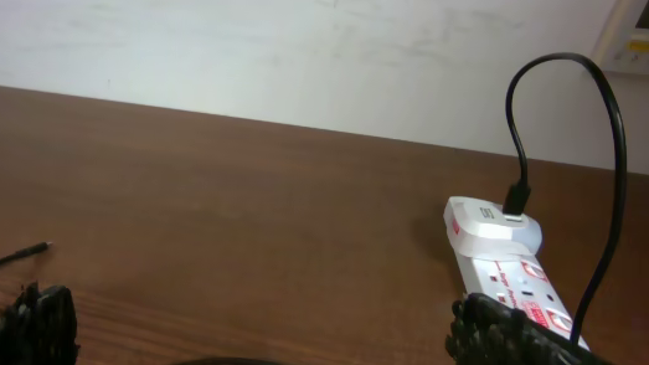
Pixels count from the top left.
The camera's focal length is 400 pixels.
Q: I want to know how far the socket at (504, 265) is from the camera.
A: ~33.5cm
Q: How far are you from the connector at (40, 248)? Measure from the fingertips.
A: ~32.2cm
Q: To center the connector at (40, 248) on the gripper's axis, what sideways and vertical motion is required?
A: Left by 20.0cm, down by 14.0cm
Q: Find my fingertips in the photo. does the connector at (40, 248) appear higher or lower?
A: Higher
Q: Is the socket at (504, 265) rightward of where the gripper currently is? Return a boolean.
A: True
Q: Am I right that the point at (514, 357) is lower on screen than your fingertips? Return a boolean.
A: True
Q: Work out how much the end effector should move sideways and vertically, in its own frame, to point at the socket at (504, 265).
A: Right by 19.5cm, down by 14.6cm
